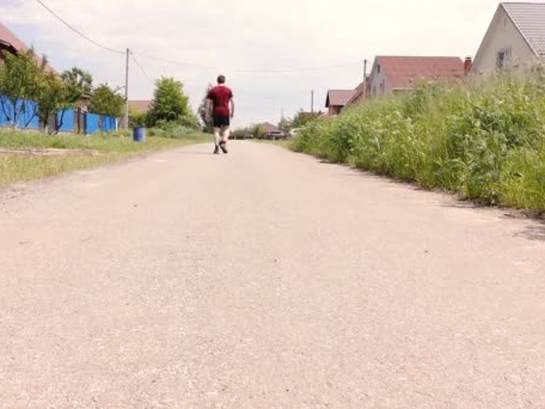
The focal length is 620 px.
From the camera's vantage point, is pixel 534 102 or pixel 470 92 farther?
pixel 470 92

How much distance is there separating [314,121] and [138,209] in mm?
23512

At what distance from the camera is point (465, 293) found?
3369mm

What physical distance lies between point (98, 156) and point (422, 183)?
9.23 meters

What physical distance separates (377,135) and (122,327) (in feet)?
35.4

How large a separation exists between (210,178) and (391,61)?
4916 cm

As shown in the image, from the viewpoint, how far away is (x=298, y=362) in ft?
7.82

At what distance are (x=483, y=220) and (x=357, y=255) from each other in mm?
2273

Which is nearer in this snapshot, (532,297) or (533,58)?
(532,297)

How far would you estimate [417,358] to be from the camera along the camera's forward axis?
8.03 ft

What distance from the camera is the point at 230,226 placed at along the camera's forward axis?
5238 millimetres

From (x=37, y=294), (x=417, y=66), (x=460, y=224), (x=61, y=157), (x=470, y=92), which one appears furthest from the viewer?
(x=417, y=66)

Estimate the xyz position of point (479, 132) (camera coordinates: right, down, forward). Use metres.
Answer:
(2.74, -0.96, 8.34)

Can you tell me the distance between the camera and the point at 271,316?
2929mm

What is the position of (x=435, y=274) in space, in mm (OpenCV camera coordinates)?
(978, 420, 3772)

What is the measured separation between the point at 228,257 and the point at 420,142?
6.96 meters

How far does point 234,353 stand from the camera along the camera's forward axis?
8.11 ft

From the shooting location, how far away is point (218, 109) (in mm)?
17009

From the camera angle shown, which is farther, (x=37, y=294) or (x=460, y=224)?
(x=460, y=224)

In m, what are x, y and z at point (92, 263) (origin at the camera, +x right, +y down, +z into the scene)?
(-1.12, 0.37, 3.86)

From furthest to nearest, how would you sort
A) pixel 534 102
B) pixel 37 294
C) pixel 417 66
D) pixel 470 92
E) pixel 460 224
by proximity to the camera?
1. pixel 417 66
2. pixel 470 92
3. pixel 534 102
4. pixel 460 224
5. pixel 37 294

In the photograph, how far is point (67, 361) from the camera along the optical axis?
2.35m

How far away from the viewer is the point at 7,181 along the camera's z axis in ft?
28.4
